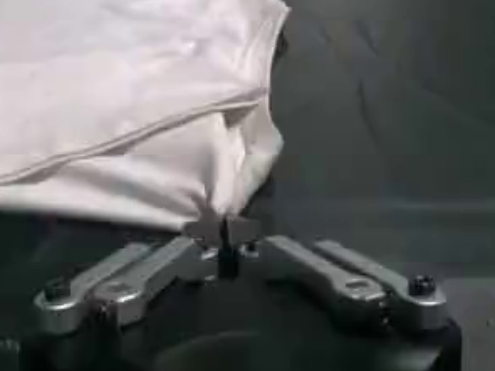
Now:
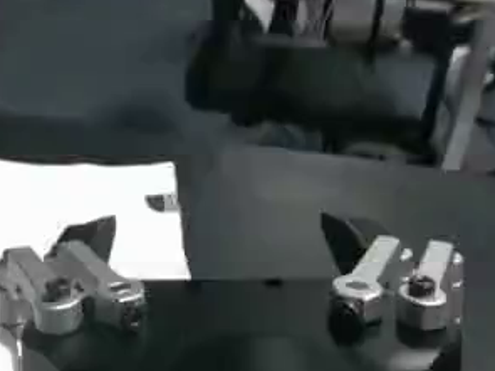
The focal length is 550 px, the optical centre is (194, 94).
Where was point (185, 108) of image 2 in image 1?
out of view
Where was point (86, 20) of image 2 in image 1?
out of view
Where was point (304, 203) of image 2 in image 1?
out of view
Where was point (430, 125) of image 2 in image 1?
out of view
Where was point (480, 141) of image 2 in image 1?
out of view
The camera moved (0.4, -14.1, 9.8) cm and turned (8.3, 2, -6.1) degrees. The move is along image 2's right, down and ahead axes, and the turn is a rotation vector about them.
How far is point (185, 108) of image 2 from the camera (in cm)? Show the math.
Match in image 1: out of view, so can't triangulate
Depth ≈ 268.8 cm
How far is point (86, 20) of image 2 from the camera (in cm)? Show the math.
Match in image 1: out of view, so can't triangulate
Depth ≈ 378.8 cm
